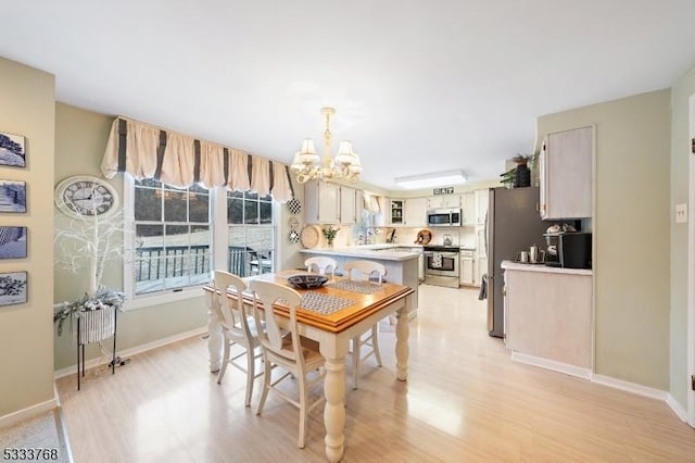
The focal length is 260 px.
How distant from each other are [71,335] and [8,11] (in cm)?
232

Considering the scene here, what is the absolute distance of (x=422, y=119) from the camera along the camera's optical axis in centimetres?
262

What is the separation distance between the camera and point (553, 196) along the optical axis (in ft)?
8.05

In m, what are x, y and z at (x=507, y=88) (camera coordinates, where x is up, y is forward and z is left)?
(1.12, 2.05, -1.26)

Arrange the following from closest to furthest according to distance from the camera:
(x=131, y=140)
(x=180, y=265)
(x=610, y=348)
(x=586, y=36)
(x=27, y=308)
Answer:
1. (x=586, y=36)
2. (x=27, y=308)
3. (x=610, y=348)
4. (x=131, y=140)
5. (x=180, y=265)

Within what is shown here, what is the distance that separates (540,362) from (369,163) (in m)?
3.32

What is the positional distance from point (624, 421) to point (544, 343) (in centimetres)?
73

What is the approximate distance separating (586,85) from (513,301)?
6.40 ft

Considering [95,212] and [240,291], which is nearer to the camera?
[240,291]

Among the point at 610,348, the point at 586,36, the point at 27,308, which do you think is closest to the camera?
the point at 586,36

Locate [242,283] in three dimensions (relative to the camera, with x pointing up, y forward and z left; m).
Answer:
(-0.36, 1.83, 0.73)

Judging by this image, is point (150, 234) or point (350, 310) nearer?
point (350, 310)

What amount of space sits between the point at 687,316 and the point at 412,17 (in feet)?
8.66

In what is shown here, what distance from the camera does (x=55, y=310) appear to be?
218cm

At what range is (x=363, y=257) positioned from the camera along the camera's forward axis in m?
4.00

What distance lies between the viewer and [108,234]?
8.49 ft

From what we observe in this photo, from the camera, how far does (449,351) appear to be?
2811mm

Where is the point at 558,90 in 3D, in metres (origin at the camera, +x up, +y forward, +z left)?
(1.12, 2.08, -1.68)

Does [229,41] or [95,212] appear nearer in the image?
[229,41]

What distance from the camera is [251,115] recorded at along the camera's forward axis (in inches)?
101

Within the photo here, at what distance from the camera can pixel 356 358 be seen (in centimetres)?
224

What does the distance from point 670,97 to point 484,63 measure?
1.59 m

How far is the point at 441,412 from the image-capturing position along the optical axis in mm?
1873
